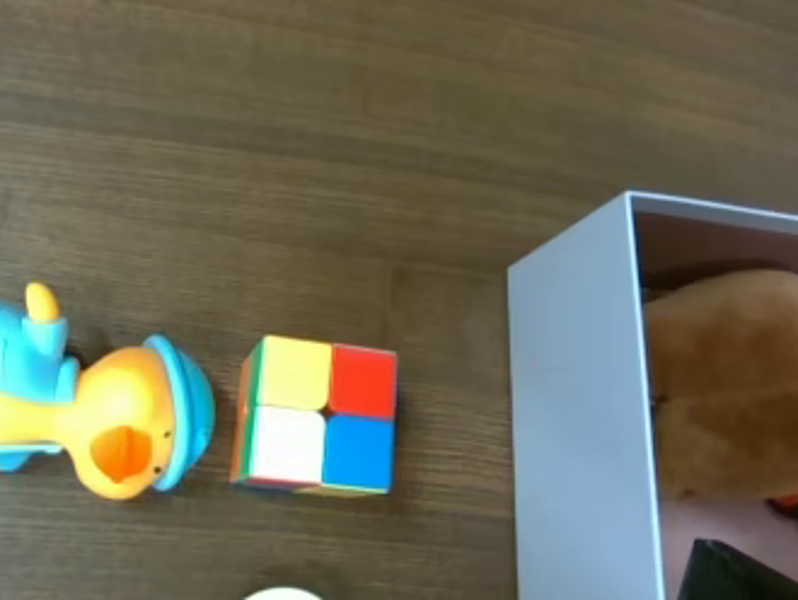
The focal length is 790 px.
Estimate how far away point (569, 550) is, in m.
0.287
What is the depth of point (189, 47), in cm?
35.7
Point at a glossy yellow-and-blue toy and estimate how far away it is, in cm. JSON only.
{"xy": [8, 400], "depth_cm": 25.2}
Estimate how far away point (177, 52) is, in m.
0.355
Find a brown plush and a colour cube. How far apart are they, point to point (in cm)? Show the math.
Brown plush: pixel (755, 349), depth ≈ 28.6 cm
Colour cube: pixel (315, 395), depth ≈ 27.3 cm
Gap in the image plane ≈ 16.2 cm
Depth gap = 28.6 - 27.3 = 1.3 cm
Total distance = √(gap in the image plane² + depth gap²) = √(16.2² + 1.3²) = 16.3 cm
